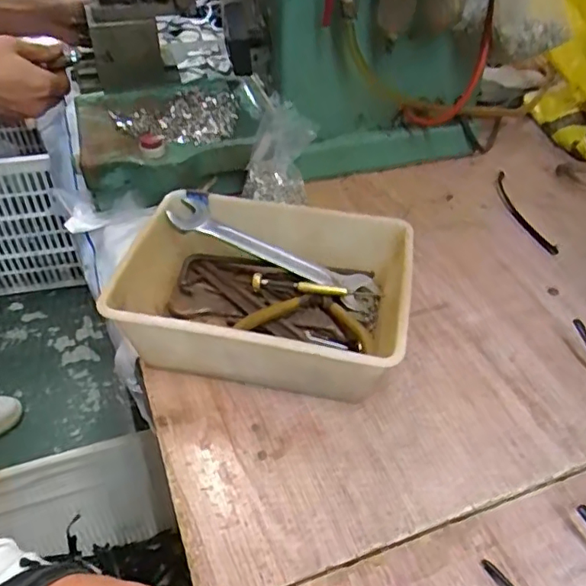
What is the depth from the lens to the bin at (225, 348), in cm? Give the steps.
Opposite edges: (97, 299), (406, 344)
Physical span across the line of sight ≈ 23.5 cm
Apparent span = √((406 − 97)² + (344 − 299)²) = 312 px
Focal length ≈ 570 px
Distance from the camera = focal length × physical span ÷ apparent span = 570 × 23.5 ÷ 312 = 42.9 cm
